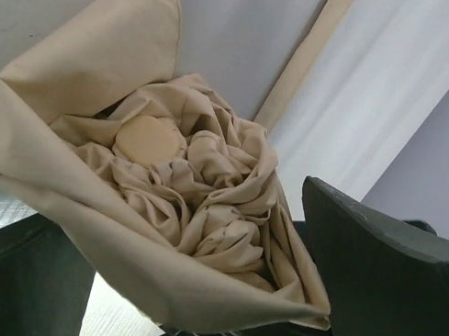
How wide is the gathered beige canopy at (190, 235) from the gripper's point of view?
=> 9.4 centimeters.
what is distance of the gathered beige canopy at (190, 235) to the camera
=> 10.5 centimeters.
